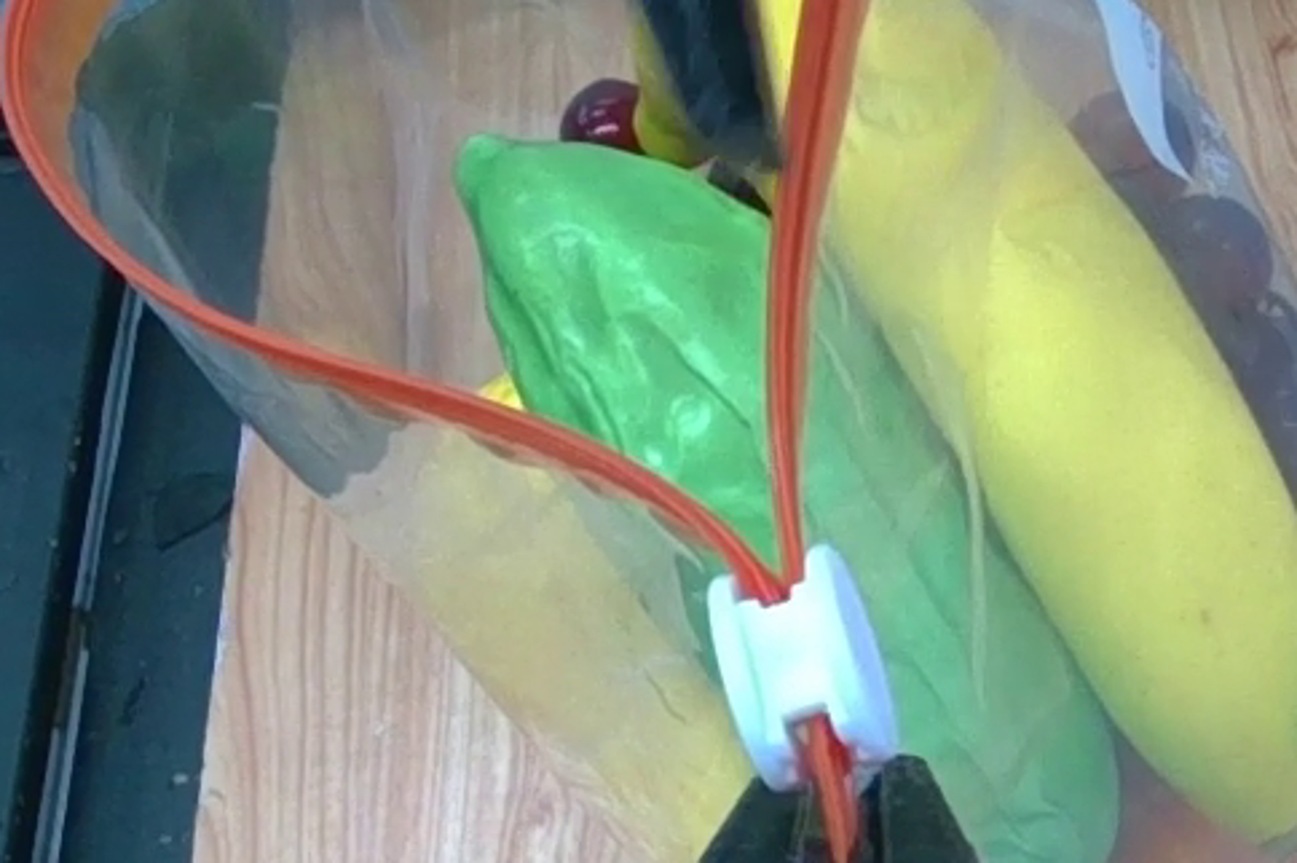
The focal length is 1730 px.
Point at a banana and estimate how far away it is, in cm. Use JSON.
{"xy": [1083, 427], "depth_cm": 21.2}
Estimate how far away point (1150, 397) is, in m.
0.214
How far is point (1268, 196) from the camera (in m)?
0.413
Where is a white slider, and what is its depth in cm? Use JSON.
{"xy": [802, 668], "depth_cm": 11.9}
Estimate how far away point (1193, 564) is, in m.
0.214
